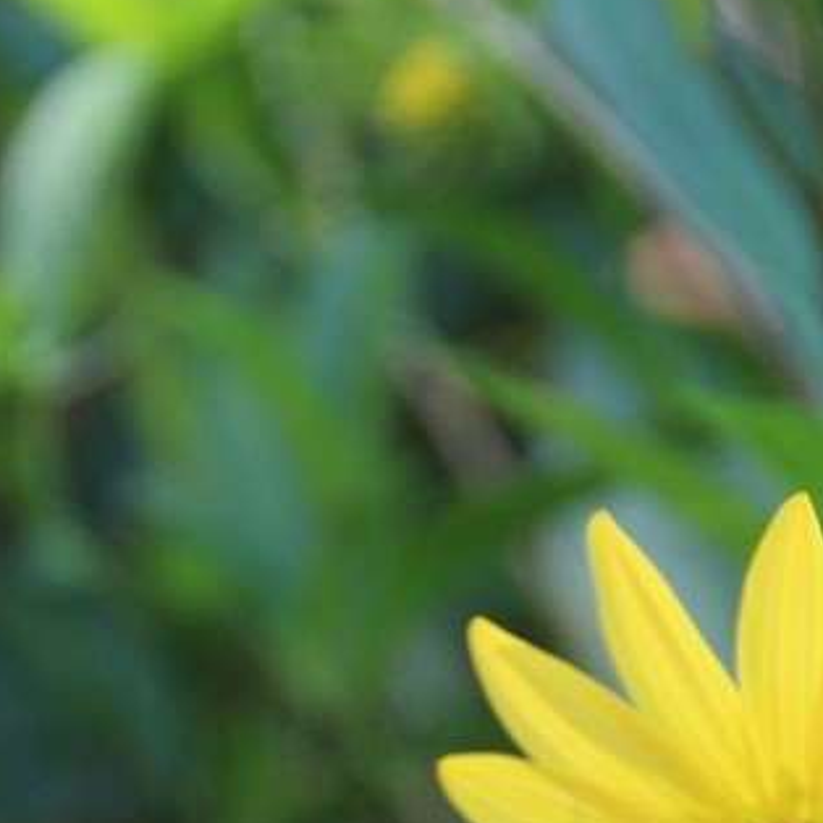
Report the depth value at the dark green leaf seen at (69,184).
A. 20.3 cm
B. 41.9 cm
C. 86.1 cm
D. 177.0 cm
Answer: B
